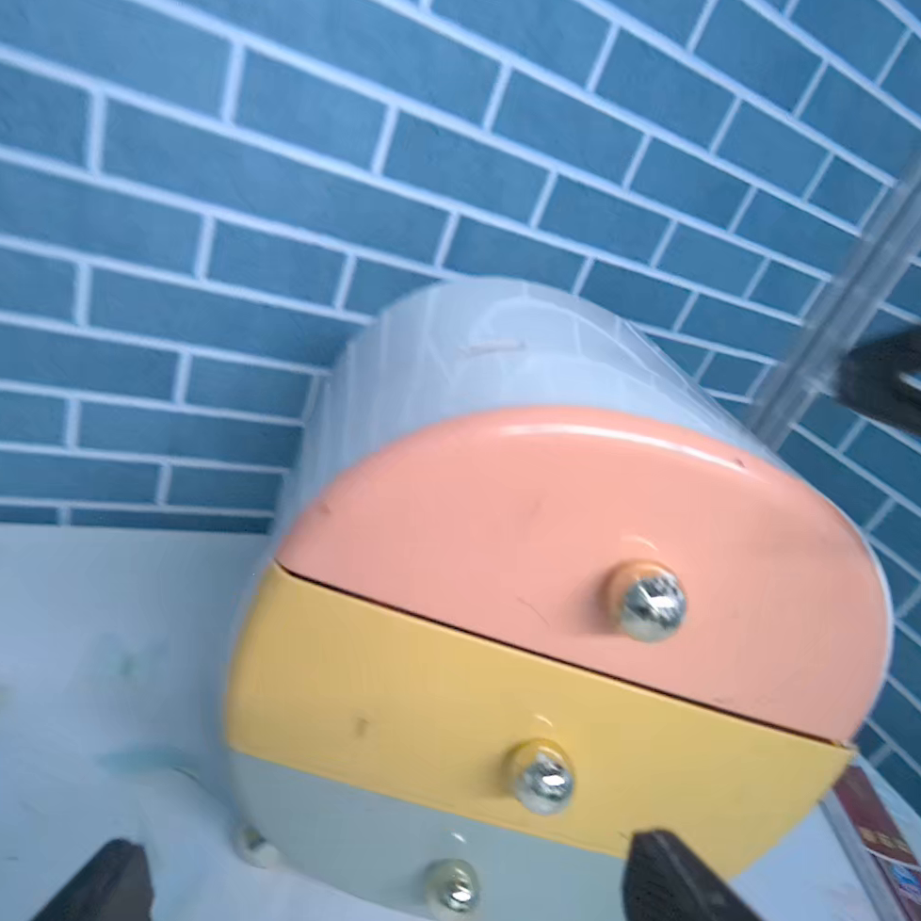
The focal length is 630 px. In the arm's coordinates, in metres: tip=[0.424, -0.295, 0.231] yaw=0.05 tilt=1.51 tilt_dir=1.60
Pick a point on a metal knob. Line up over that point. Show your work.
Metal knob: at (538, 760)
Spot straight below the gripper: below the picture
Gap right in the picture ≈ 0.077 m
Gap up in the picture ≈ 0.082 m
Picture right, in the arm's axes = (cos(yaw), sin(yaw)) = (cos(0.05), sin(0.05)) = (0.999, 0.050)
Picture up, in the arm's axes = (-sin(yaw), cos(yaw)) = (-0.050, 0.999)
Move = gap right × picture right + gap up × picture up = 0.077 × (0.999, 0.050) + 0.082 × (-0.050, 0.999) = (0.073, 0.086) m
Goal = tip + move = (0.424, -0.295) + (0.073, 0.086) = (0.497, -0.209) m
Distance to move = √(0.073² + 0.086²) = 0.113 m
Lined up before the move (within 0.02 m)? 0.113 ≥ 0.02, so no
